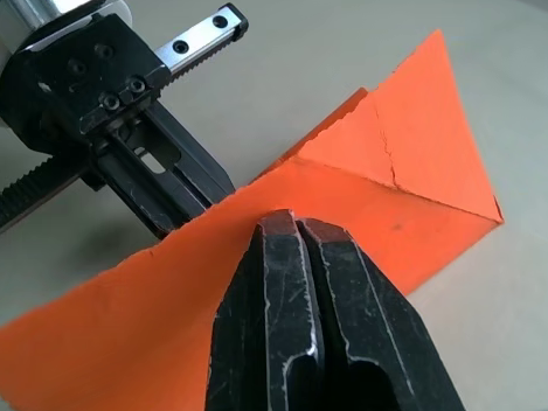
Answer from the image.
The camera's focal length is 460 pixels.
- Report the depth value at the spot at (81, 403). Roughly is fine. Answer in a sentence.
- From where the picture was taken, the spot at (81, 403) is about 11 cm away.
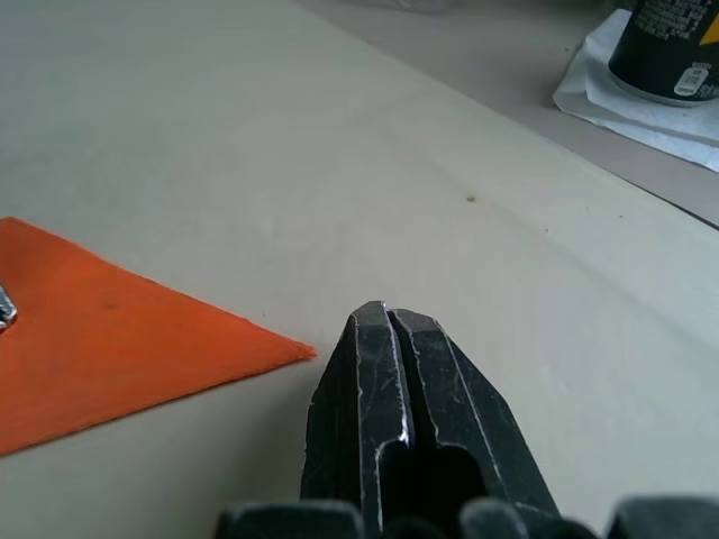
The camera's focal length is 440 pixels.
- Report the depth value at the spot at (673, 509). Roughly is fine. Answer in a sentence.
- From where the picture was taken, the spot at (673, 509) is about 4 cm away.
